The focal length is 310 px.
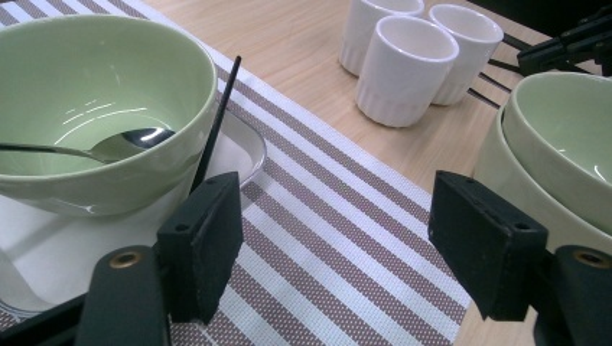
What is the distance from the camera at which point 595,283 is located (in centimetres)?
5.5

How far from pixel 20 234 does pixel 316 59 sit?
0.863 feet

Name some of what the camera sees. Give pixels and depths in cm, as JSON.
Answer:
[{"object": "striped mat", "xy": [325, 216], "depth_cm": 20.1}, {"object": "green bowl", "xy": [108, 87], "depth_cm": 20.0}, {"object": "white plate", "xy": [241, 147], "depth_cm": 22.3}, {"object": "spoon", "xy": [130, 142], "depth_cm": 17.7}]

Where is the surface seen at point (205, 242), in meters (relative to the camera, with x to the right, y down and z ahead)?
(-0.022, 0.016, 0.069)

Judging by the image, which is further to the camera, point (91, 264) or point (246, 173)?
point (246, 173)

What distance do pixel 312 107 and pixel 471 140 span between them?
14.2 cm

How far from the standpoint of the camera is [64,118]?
0.189 m

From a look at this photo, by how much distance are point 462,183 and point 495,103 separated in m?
0.281

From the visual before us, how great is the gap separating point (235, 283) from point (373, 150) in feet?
0.465

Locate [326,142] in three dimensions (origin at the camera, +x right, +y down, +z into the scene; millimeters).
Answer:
(16, -24, 243)

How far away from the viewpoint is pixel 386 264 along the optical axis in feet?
0.614

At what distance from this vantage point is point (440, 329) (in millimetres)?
168

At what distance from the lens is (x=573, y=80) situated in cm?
20.3

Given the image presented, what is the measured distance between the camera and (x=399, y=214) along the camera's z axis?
0.211 meters

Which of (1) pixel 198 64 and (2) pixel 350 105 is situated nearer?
(1) pixel 198 64

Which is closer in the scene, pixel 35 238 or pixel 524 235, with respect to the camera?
pixel 524 235

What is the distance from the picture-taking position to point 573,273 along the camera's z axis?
0.058 metres

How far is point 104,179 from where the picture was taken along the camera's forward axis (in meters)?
0.123
